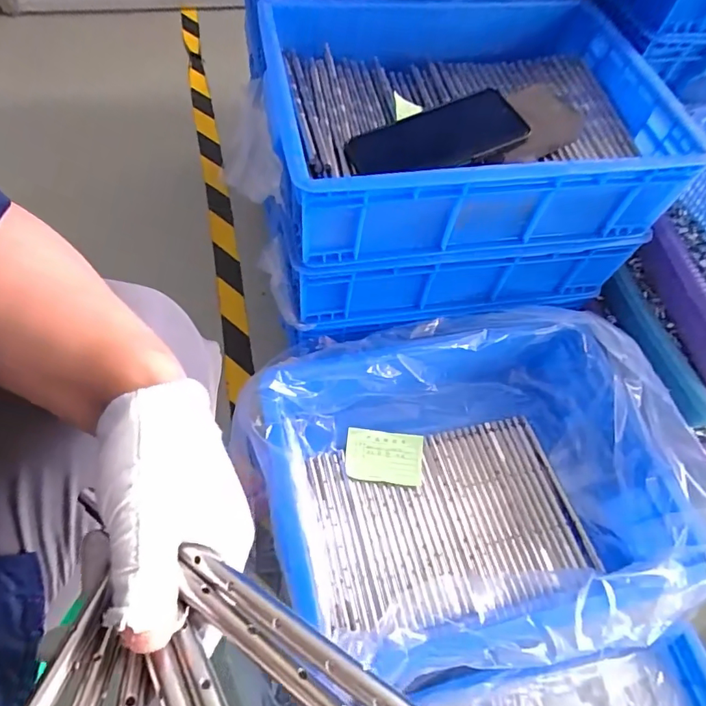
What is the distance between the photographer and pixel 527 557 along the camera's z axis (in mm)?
560

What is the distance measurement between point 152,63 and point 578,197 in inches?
45.67

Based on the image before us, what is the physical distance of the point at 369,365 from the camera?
0.56 m

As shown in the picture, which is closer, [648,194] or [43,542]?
[43,542]

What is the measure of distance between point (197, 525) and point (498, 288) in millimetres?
481

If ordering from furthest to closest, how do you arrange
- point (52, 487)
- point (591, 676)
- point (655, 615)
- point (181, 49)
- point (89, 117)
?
point (89, 117)
point (181, 49)
point (591, 676)
point (655, 615)
point (52, 487)

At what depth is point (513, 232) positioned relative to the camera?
1.686 feet

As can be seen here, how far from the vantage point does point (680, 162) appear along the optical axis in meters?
0.45

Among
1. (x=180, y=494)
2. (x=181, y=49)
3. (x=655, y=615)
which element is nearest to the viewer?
(x=180, y=494)

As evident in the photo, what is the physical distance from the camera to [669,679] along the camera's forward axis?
0.54 meters

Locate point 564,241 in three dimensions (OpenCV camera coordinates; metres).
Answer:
(0.230, -0.121, 0.537)

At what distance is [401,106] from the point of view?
516 mm

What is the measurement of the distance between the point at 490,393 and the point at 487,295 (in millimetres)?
136

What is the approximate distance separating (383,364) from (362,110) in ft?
0.91

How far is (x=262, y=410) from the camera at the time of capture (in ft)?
1.65

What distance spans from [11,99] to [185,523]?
1.62 metres

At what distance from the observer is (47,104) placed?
52.13 inches

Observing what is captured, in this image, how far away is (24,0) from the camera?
1177 millimetres

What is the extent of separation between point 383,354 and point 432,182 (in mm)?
204

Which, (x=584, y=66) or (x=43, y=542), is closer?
(x=43, y=542)

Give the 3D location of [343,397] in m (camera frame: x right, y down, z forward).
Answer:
(-0.012, 0.055, 0.592)

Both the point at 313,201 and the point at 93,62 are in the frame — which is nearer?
the point at 313,201

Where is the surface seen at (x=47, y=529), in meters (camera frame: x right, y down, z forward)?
(-0.196, 0.113, 0.304)
